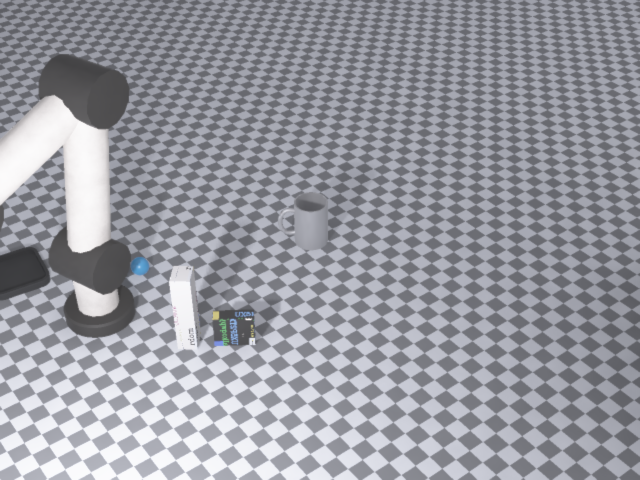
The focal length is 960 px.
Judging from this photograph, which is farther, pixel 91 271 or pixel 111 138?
pixel 111 138

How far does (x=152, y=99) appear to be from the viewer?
267.5 cm

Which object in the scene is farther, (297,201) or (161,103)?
(161,103)

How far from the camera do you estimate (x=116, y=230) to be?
7.255 feet

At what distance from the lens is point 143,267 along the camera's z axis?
206.4cm

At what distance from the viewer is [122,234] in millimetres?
2200

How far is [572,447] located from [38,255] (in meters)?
1.187

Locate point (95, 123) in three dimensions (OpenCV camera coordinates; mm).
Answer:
(-393, -204, 1685)

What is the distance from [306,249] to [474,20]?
1.266 meters

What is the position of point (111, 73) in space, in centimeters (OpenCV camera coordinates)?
(-36.3, -29.0, 167.7)

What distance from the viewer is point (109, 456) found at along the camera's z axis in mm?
1702

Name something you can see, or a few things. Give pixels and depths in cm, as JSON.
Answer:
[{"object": "ball", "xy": [139, 266], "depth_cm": 206.1}]

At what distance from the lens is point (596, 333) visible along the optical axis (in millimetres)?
1942

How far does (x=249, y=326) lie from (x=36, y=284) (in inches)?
19.51

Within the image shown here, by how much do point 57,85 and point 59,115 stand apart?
5.2 centimetres

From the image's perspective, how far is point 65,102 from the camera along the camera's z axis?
5.504ft

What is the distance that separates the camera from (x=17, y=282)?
2.065m

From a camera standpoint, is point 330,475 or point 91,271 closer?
point 330,475
